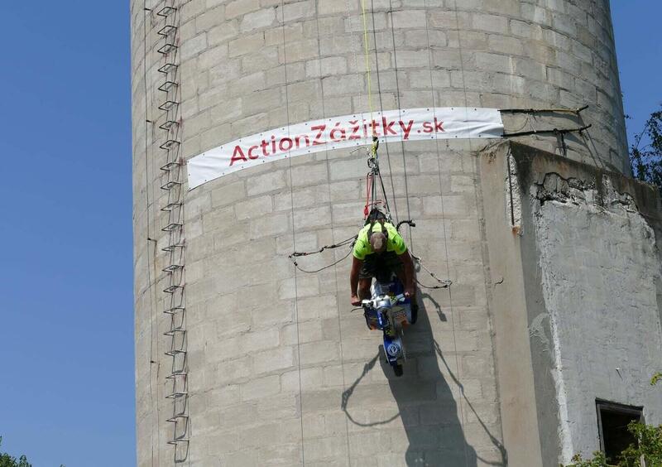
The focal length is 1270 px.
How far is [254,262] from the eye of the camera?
54.7ft

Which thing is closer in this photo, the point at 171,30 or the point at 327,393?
the point at 327,393

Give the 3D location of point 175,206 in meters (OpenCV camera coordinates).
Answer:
(-2.20, -0.38, 17.91)

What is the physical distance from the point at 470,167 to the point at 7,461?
2496cm

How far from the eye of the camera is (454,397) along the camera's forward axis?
51.3ft

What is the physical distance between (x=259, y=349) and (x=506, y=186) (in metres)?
3.81

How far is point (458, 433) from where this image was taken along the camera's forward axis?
50.8 feet

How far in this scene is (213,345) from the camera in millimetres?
16750

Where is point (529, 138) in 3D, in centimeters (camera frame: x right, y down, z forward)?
(271, -129, 1734)

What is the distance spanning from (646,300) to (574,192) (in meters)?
1.83

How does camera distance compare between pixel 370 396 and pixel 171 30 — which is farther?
pixel 171 30

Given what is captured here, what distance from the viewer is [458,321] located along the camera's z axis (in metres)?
16.0

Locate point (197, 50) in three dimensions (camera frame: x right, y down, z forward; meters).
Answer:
(-1.91, -2.62, 18.17)

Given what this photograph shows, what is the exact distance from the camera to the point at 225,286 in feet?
55.3

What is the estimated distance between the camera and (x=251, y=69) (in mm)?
17500

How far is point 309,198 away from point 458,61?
2794 millimetres

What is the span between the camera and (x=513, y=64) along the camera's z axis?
17.5 meters

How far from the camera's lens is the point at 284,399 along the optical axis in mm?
15930

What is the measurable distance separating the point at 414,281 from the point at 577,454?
9.54 feet

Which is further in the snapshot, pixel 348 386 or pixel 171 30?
pixel 171 30

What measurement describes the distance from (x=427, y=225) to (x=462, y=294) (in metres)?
1.01
